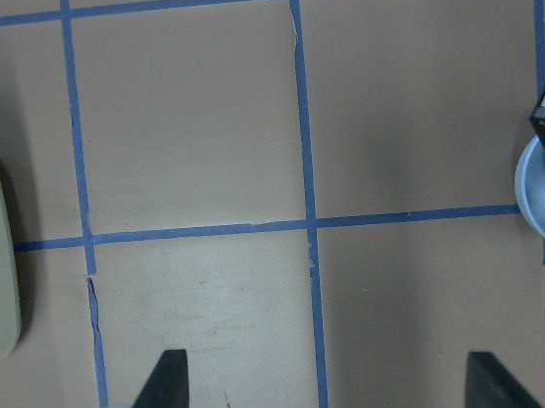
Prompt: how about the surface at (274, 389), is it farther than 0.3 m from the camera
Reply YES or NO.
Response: YES

